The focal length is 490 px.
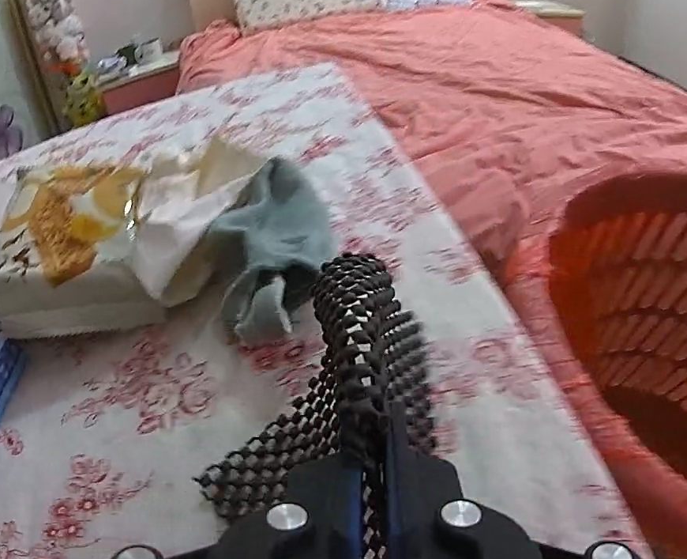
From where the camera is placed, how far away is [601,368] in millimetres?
390

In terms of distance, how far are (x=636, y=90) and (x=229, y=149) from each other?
127.7 cm

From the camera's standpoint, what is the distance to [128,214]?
218mm

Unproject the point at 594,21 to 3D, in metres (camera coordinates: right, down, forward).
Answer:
(1.576, -1.691, 2.504)

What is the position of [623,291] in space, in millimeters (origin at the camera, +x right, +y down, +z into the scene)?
(220, 7, 338)

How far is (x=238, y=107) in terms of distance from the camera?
42.6 centimetres

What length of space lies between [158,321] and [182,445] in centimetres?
6.9

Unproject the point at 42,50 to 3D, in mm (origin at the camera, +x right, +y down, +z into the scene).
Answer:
(-1504, -1143, 1871)

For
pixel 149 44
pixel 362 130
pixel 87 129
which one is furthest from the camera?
pixel 149 44

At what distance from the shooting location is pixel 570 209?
10.51 inches

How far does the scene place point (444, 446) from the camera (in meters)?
0.154

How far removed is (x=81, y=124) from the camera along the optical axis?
7.077 feet

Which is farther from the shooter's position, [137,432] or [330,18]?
[330,18]

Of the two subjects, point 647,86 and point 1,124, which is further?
point 1,124

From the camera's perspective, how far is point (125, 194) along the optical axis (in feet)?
0.747

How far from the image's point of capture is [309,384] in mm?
170

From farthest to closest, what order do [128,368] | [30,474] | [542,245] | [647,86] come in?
[647,86], [542,245], [128,368], [30,474]

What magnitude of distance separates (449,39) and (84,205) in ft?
5.457

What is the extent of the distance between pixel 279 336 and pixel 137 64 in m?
2.332

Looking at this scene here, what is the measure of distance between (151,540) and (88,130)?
0.476 m

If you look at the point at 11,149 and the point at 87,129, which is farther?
the point at 11,149

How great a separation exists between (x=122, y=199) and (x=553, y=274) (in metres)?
0.220

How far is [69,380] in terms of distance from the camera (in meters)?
0.196
